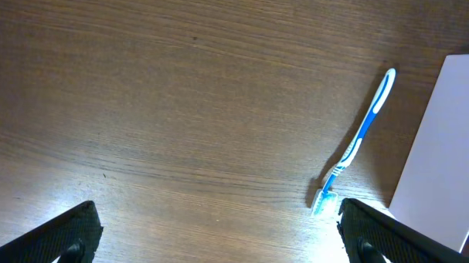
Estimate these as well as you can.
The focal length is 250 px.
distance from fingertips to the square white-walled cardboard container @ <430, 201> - 25.1 centimeters
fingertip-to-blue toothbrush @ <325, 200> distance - 24.7 centimeters
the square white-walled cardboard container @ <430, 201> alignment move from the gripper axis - right: 20.1 centimeters, down: 10.0 centimeters
